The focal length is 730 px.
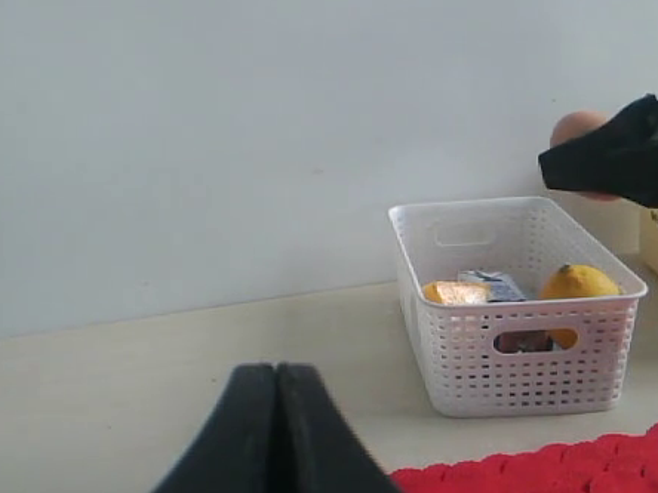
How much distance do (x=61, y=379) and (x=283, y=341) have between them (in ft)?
0.559

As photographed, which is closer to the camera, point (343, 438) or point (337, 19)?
point (343, 438)

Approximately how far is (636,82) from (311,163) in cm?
27.8

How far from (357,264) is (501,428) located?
0.745 feet

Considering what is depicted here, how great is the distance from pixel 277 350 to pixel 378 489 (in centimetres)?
48.2

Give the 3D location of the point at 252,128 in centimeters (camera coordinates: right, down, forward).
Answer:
(-6.1, -9.5, 57.9)

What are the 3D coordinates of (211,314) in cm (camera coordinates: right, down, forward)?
(-10.1, 5.9, 62.3)

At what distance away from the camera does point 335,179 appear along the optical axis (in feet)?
2.003

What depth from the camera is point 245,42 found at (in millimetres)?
551

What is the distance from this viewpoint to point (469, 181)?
63.5 cm

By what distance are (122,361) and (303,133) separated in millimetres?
230

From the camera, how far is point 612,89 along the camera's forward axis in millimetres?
627

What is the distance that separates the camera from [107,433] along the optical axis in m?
0.474

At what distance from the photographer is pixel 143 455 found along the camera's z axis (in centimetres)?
45.1

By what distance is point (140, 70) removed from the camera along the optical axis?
54.4 cm

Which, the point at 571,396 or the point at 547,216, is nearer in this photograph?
the point at 571,396

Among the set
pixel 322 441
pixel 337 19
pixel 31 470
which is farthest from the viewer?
pixel 337 19

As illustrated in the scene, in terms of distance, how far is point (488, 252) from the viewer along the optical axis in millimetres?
615

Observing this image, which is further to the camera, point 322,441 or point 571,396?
point 571,396

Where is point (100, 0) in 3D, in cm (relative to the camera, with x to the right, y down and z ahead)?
(-16.7, -18.0, 51.9)

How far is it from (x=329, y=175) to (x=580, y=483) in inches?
12.24

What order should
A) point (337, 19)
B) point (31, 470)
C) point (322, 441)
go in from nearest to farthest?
point (322, 441)
point (31, 470)
point (337, 19)

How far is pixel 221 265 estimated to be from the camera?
621mm
